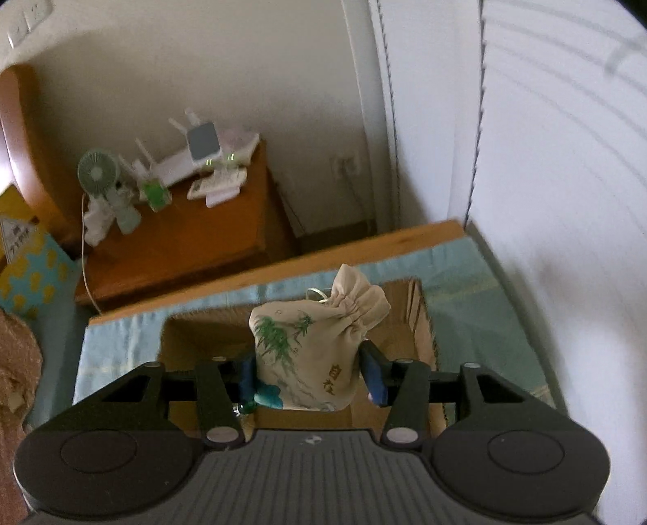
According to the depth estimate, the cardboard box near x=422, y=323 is 22.4 cm from the camera.
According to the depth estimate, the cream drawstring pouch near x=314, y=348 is 12.1 cm from the camera.
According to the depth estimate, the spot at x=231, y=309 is 25.2 cm from the camera.
